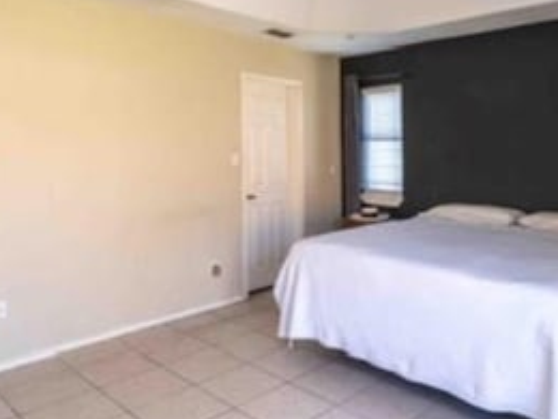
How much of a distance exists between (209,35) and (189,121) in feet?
2.47

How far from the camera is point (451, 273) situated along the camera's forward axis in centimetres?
278

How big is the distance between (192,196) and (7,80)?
65.6 inches

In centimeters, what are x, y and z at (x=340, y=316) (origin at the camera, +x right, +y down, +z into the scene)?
(35, 64, 322)

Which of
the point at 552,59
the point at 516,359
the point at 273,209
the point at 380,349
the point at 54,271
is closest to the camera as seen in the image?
the point at 516,359

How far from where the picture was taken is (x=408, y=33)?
4577 mm

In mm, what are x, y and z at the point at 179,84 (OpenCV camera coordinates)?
(-816, -994, 4234)

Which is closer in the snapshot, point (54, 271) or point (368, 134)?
point (54, 271)

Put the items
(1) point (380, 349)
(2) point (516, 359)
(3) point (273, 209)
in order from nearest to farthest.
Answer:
(2) point (516, 359)
(1) point (380, 349)
(3) point (273, 209)

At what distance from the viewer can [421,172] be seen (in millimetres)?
5166

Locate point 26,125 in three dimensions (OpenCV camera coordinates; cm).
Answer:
(-164, -54, 335)

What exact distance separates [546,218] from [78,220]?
11.3 ft

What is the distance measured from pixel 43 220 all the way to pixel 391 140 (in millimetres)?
3447

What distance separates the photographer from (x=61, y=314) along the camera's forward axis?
142 inches

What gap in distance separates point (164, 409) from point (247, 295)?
7.17ft

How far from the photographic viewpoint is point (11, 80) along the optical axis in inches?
128

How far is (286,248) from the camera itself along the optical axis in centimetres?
545

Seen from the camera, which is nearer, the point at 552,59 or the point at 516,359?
the point at 516,359

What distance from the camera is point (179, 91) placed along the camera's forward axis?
167 inches

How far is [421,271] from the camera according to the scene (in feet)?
9.46

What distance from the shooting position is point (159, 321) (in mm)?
4217

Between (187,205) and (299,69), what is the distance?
1907 mm
